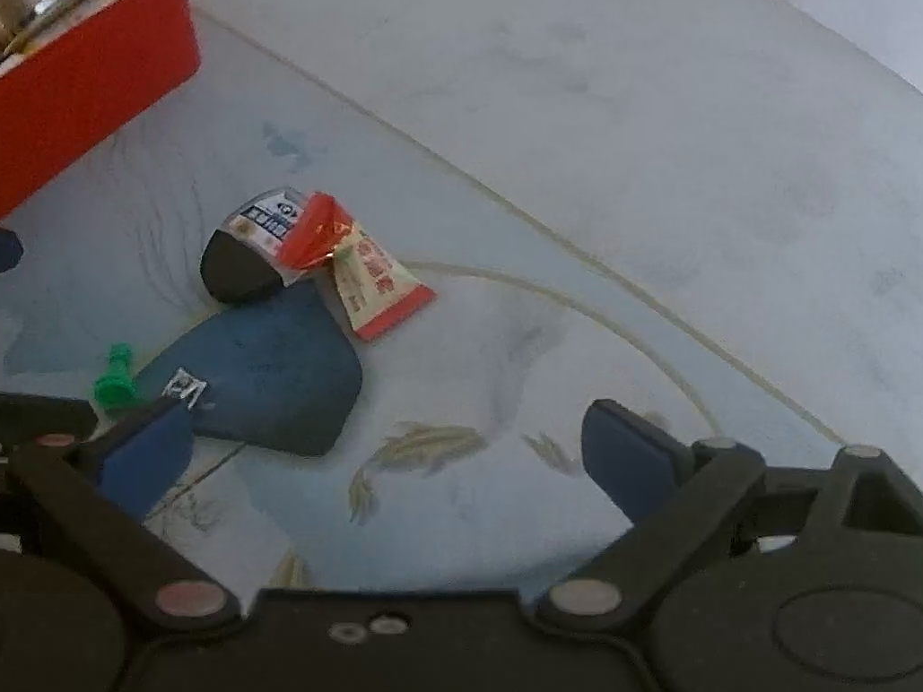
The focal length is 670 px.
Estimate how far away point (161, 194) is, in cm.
28.5
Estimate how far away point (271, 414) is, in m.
0.223
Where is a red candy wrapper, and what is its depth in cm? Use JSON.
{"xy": [377, 288], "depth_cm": 24.5}
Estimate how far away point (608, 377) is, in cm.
23.1
